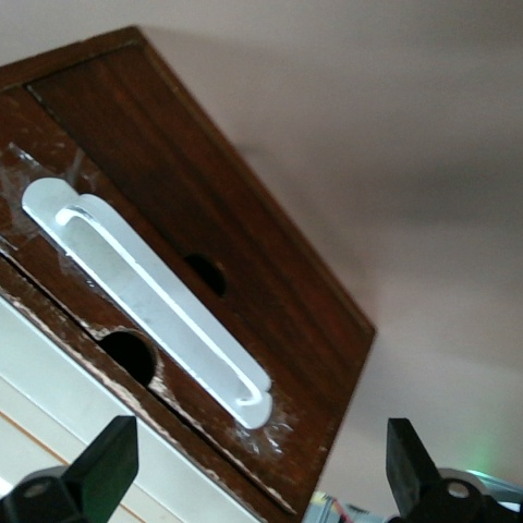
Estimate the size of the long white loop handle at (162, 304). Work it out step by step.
Physical span ≈ 20.8 cm
Endpoints: (38, 180), (270, 412)
Apparent span = √((270 − 38)² + (412 − 180)²) = 328 px
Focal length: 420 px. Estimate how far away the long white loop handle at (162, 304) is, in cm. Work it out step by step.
Depth = focal length × physical span ÷ apparent span = 420 × 20.8 ÷ 328 = 26.6 cm
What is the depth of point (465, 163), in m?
0.293
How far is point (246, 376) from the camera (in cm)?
27.7
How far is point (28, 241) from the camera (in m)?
0.234
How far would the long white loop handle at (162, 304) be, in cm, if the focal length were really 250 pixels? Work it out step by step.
Depth = focal length × physical span ÷ apparent span = 250 × 20.8 ÷ 328 = 15.9 cm
